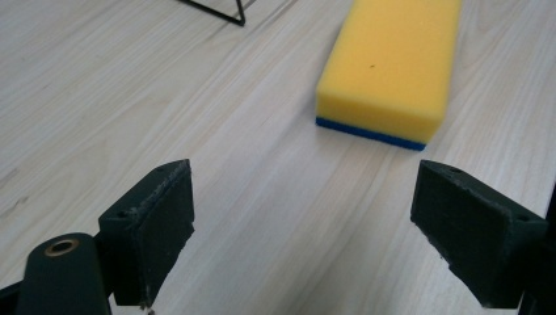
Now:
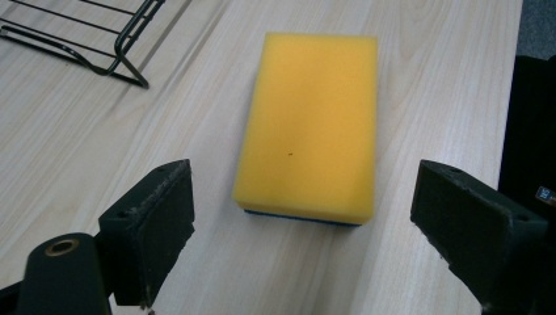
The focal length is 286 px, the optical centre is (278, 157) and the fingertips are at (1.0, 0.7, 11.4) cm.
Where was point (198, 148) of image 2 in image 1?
[280, 74]
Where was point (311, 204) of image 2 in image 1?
[386, 103]
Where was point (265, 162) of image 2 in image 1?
[349, 68]
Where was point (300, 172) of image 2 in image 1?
[380, 79]
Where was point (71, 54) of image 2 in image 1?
out of view
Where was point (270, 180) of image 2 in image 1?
[352, 81]
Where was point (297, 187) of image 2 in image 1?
[375, 89]
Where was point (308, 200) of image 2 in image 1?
[384, 100]
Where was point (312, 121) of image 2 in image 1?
[394, 46]
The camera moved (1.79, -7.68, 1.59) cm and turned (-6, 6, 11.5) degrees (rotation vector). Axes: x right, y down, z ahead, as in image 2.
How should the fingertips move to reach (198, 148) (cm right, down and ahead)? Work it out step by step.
Same point in image 1: (280, 74)
Lens distortion: small
With the camera's turn undone = (280, 74) rotated by (6, -6, -11.5) degrees = (229, 44)
Parallax in y = 44 - 148 = -104 px
Pixels from centre = 44 - 157 = -113 px
Depth = (focal length * move down - pixels from centre * move ahead) / parallax = (286 * (-7.68) - (-113) * 1.59) / (-104) = (-2196.48 - (-179.67)) / (-104) = -2016.81 / (-104) = 19.4 cm
Right of the camera = (x - centre x) * depth / focal length = (198 - 278) * 19.4 / 286 = -5.4 cm
Down from the camera = (y - centre y) * depth / focal length = (148 - 157) * 19.4 / 286 = -0.6 cm
Offset = (right, down, depth) - fingertips = (-5.4, -0.6, 19.4) - (1.0, 0.7, 11.4) = (-6.4, -1.3, 8.0) cm
Would closing now pinch that exact spot? no
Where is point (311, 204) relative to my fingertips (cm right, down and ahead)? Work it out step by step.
Same point in image 1: (386, 103)
Lens distortion: small
With the camera's turn undone = (386, 103) rotated by (6, -6, -11.5) degrees = (340, 56)
Parallax in y = 56 - 204 = -148 px
Pixels from centre = 56 - 157 = -101 px
Depth = (focal length * move down - pixels from centre * move ahead) / parallax = (286 * (-7.68) - (-101) * 1.59) / (-148) = (-2196.48 - (-160.59)) / (-148) = -2035.89 / (-148) = 13.8 cm
Right of the camera = (x - centre x) * depth / focal length = (311 - 278) * 13.8 / 286 = 1.6 cm
Down from the camera = (y - centre y) * depth / focal length = (204 - 157) * 13.8 / 286 = 2.3 cm
Offset = (right, down, depth) - fingertips = (1.6, 2.3, 13.8) - (1.0, 0.7, 11.4) = (0.6, 1.6, 2.4) cm
Would closing now pinch that exact spot? no
